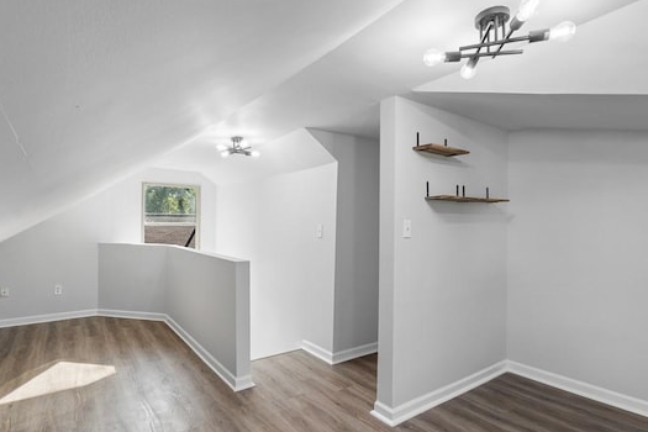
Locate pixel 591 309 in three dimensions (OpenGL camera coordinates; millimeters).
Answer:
(2137, -751, -2844)

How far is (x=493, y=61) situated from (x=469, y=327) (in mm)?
2005

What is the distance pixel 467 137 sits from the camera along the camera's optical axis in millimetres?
2887

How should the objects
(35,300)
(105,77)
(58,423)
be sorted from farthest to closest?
(35,300)
(58,423)
(105,77)

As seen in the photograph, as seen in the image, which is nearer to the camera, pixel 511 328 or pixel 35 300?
pixel 511 328

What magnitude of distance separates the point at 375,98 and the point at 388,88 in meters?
0.18

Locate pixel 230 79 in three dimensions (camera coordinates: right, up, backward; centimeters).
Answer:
(-34, 49, -127)

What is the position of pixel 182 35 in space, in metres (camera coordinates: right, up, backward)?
(-0.26, 0.33, -0.64)

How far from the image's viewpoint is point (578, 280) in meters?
2.92

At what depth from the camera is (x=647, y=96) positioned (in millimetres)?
1926

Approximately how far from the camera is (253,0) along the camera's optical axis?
0.65 metres

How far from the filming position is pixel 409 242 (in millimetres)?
2458

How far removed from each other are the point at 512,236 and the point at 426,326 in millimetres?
1345

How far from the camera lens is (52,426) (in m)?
2.15

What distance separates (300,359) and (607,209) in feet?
9.54

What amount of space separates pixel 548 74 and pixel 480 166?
1.02 m

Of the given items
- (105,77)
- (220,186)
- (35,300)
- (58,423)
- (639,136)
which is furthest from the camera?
(220,186)

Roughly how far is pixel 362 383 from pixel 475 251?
57.8 inches

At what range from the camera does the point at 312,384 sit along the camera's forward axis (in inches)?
113

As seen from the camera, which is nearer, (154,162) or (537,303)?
(537,303)

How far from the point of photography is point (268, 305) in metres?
4.39

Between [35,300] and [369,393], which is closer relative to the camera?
[369,393]

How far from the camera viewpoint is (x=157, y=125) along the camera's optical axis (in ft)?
4.89
